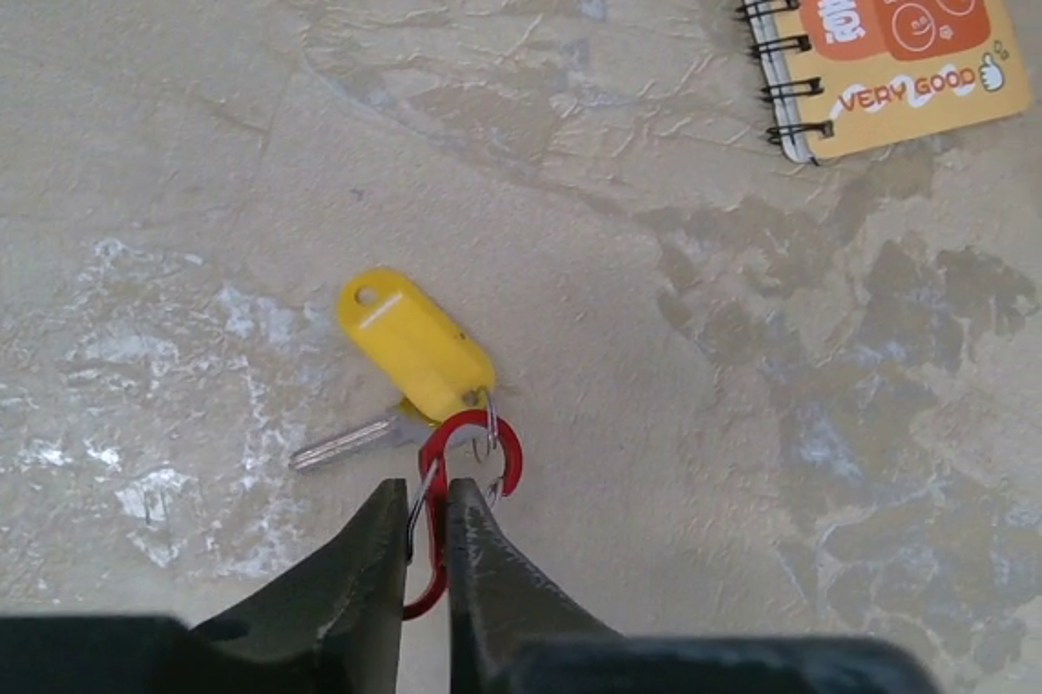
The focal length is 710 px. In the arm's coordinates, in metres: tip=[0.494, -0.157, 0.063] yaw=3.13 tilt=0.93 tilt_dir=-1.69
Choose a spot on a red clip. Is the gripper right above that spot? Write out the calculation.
Red clip: at (511, 461)
Going straight down, the gripper lands at: (412, 482)
Gap right in the picture ≈ 0.026 m
Gap up in the picture ≈ 0.005 m
Picture right, in the arm's axes = (cos(yaw), sin(yaw)) = (cos(3.13), sin(3.13)) = (-1.000, 0.012)
Picture up, in the arm's axes = (-sin(yaw), cos(yaw)) = (-0.012, -1.000)
Move = gap right · picture right + gap up · picture up = 0.026 · (-1.000, 0.012) + 0.005 · (-0.012, -1.000) = (-0.026, -0.005) m
Target = tip + move = (0.494, -0.157) + (-0.026, -0.005) = (0.468, -0.162) m
Length of the move = √((-0.026)² + (-0.005)²) = 0.026 m
Lined up (within 0.02 m)? 0.026 ≥ 0.02, so no
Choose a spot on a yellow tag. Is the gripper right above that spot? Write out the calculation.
Yellow tag: at (413, 342)
Going straight down, the gripper lands at: (412, 482)
Gap right in the picture ≈ -0.001 m
Gap up in the picture ≈ 0.035 m
Picture right, in the arm's axes = (cos(yaw), sin(yaw)) = (cos(3.13), sin(3.13)) = (-1.000, 0.012)
Picture up, in the arm's axes = (-sin(yaw), cos(yaw)) = (-0.012, -1.000)
Move = gap right · picture right + gap up · picture up = -0.001 · (-1.000, 0.012) + 0.035 · (-0.012, -1.000) = (0.001, -0.035) m
Target = tip + move = (0.494, -0.157) + (0.001, -0.035) = (0.495, -0.192) m
Length of the move = √(0.001² + (-0.035)²) = 0.035 m
Lined up (within 0.02 m)? 0.035 ≥ 0.02, so no
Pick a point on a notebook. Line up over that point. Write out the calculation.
Notebook: at (875, 13)
Going straight down, the gripper lands at: (412, 482)
Gap right in the picture ≈ 0.132 m
Gap up in the picture ≈ 0.135 m
Picture right, in the arm's axes = (cos(yaw), sin(yaw)) = (cos(3.13), sin(3.13)) = (-1.000, 0.012)
Picture up, in the arm's axes = (-sin(yaw), cos(yaw)) = (-0.012, -1.000)
Move = gap right · picture right + gap up · picture up = 0.132 · (-1.000, 0.012) + 0.135 · (-0.012, -1.000) = (-0.134, -0.133) m
Target = tip + move = (0.494, -0.157) + (-0.134, -0.133) = (0.360, -0.290) m
Length of the move = √((-0.134)² + (-0.133)²) = 0.189 m
Already lined up (within 0.02 m)? 0.189 ≥ 0.02, so no
